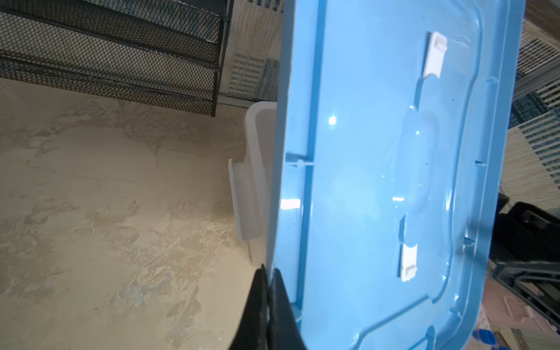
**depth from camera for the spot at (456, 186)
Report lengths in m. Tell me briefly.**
The spot at (456, 186) sits about 0.173 metres away.

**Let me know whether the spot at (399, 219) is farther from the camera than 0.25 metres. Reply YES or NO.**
NO.

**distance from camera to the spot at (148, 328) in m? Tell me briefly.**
I'd estimate 0.274 metres.

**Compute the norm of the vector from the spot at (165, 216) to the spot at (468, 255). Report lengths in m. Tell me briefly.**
I'd say 0.392 metres.

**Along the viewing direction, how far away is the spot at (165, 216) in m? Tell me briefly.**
Close to 0.330 metres.

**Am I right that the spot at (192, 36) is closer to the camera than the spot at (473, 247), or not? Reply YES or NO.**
NO.

